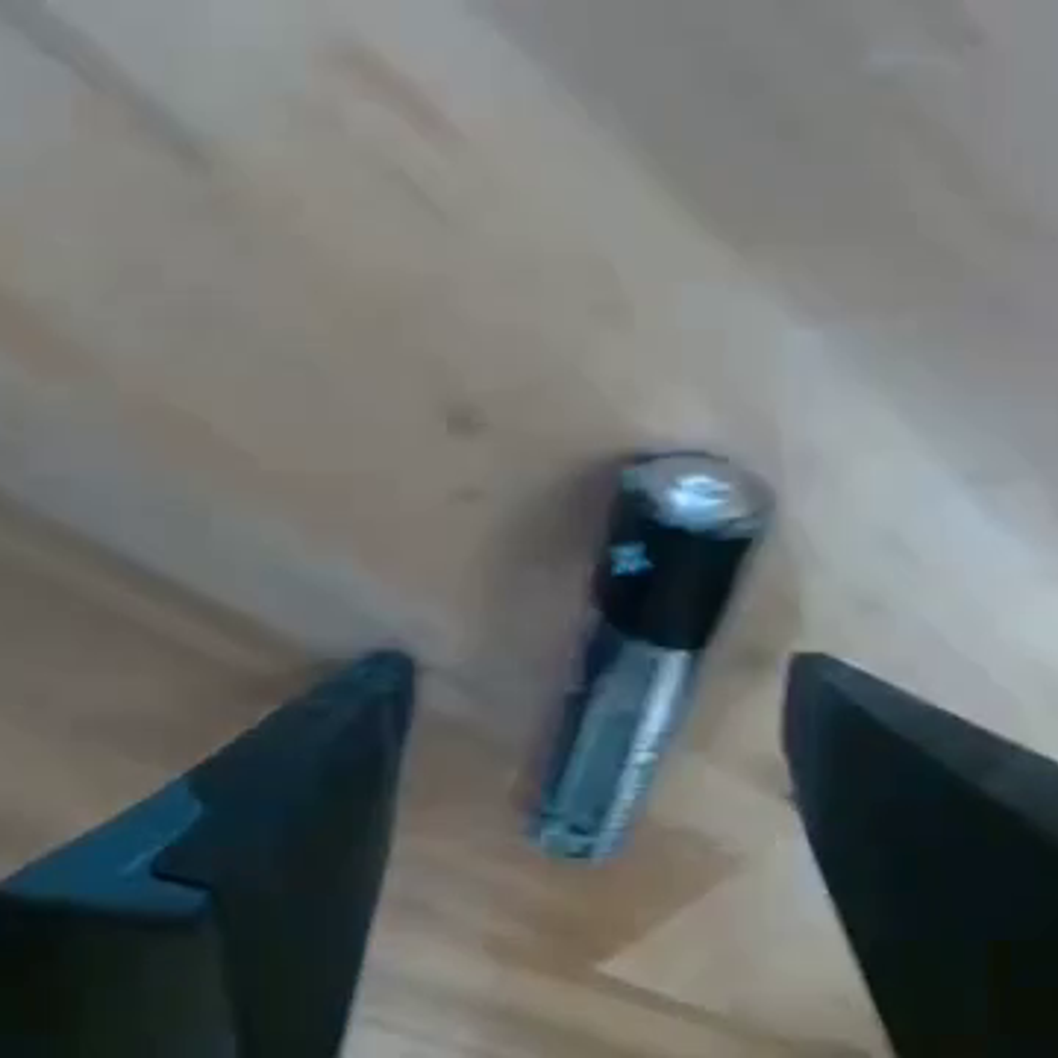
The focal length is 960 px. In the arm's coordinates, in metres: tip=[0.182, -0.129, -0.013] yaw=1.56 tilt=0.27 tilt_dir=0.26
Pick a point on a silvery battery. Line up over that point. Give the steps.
Silvery battery: at (642, 653)
Where the gripper would land: (604, 690)
Error right in the picture ≈ 0.002 m
Error up in the picture ≈ 0.013 m
Picture right, in the arm's axes = (cos(yaw), sin(yaw)) = (cos(1.56), sin(1.56)) = (0.011, 1.000)
Picture up, in the arm's axes = (-sin(yaw), cos(yaw)) = (-1.000, 0.011)
Move = error right · picture right + error up · picture up = 0.002 · (0.011, 1.000) + 0.013 · (-1.000, 0.011) = (-0.013, 0.002) m
Target = tip + move = (0.182, -0.129) + (-0.013, 0.002) = (0.169, -0.127) m
Length of the move = √((-0.013)² + 0.002²) = 0.013 m
Already lined up (within 0.02 m)? 0.013 < 0.02, so yes
